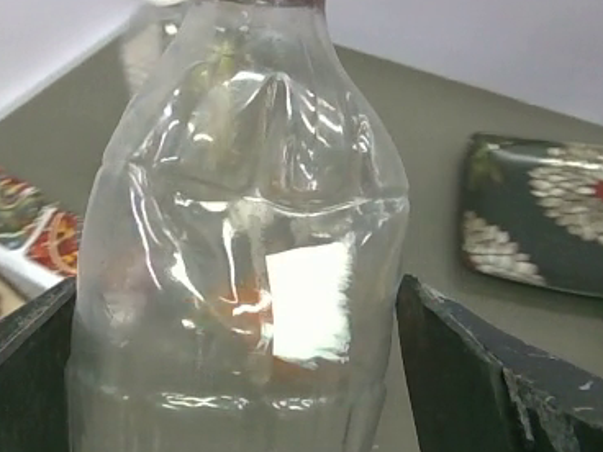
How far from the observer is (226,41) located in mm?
107

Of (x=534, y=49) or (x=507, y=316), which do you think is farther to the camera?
(x=534, y=49)

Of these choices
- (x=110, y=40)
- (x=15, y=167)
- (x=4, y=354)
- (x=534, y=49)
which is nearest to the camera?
(x=4, y=354)

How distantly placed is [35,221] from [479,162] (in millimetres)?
456

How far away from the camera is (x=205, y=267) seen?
0.100 m

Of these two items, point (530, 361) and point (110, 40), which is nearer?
point (530, 361)

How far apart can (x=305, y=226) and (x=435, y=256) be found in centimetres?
52.3

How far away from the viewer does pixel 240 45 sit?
4.21 inches

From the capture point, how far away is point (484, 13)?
756 mm

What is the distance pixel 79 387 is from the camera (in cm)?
10.8

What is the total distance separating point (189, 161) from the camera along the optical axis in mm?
102

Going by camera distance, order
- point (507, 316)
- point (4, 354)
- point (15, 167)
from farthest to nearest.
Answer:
point (15, 167), point (507, 316), point (4, 354)

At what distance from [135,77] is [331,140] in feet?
1.661

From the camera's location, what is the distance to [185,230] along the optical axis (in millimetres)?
101

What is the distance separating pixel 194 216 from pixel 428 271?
0.521 metres

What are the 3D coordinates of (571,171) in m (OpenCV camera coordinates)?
(0.271, -0.056, 0.671)

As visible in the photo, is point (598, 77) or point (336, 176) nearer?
point (336, 176)

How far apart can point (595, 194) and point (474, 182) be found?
0.383 feet

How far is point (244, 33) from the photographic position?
108 millimetres

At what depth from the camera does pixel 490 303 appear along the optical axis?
0.572 meters

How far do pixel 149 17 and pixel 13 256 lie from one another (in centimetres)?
26.9

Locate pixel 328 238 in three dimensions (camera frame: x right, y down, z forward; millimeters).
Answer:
(4, 2, 105)

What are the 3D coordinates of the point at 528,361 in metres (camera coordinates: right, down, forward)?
(0.033, 0.020, 0.098)
